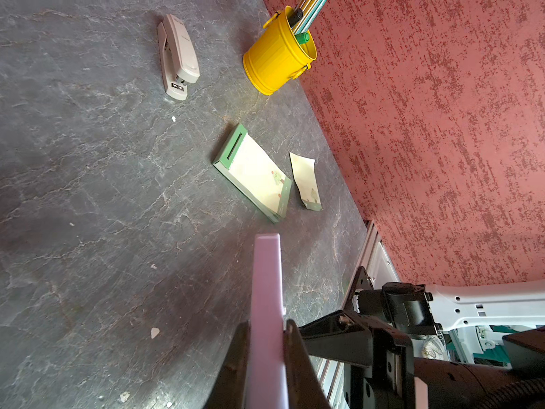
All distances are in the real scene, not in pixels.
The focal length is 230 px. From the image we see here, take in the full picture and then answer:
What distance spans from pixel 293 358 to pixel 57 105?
0.947 ft

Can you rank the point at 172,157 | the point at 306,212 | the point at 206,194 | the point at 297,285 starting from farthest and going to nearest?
the point at 306,212
the point at 297,285
the point at 206,194
the point at 172,157

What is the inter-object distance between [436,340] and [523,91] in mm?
700

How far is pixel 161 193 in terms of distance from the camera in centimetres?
26.7

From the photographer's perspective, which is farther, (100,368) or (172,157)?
(172,157)

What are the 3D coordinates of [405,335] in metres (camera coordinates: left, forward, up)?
(-0.098, 0.174, -0.091)

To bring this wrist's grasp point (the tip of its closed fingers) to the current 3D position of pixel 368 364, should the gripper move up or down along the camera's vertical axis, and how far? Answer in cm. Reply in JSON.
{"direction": "down", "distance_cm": 5.6}

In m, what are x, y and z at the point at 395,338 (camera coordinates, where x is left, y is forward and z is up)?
(-0.089, 0.169, -0.090)

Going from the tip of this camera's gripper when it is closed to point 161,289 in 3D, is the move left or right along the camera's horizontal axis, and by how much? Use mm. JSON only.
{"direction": "left", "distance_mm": 114}

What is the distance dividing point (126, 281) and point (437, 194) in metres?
0.736

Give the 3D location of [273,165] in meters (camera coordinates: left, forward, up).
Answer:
(0.000, 0.419, 0.067)

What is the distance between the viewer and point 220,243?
1.016 feet

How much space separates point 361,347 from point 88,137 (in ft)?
0.989

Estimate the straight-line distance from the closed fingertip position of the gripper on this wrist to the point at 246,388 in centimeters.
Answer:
3.0

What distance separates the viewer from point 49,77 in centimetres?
21.5

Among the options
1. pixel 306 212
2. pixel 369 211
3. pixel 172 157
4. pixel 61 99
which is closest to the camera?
pixel 61 99

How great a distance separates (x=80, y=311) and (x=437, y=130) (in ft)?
2.451

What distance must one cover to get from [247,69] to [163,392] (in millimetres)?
490

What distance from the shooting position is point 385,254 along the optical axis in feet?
2.495

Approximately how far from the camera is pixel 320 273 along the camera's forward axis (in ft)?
1.523

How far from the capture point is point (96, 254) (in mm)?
206

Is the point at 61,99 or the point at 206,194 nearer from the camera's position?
the point at 61,99

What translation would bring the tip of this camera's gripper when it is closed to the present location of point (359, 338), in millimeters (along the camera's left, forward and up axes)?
(-65, 73, -41)

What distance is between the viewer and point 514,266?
2.047 feet

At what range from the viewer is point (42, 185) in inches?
7.51

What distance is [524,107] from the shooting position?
1.650ft

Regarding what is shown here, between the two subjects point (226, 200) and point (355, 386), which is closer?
point (355, 386)
